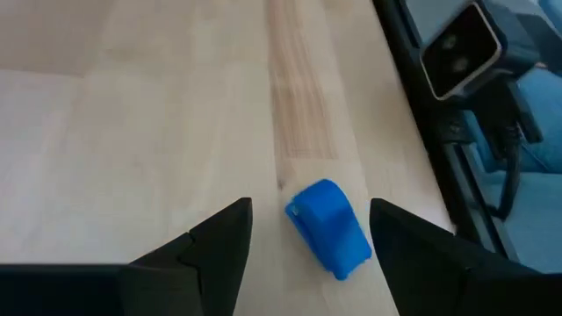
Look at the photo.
**Question:** Set the gripper width for the stapler: how wide is it, in meters? Tell me briefly.
**Answer:** Maybe 0.025 meters.

**Question:** Check the length of the stapler. Measure in meters. Tell me briefly.
**Answer:** Approximately 0.040 meters.

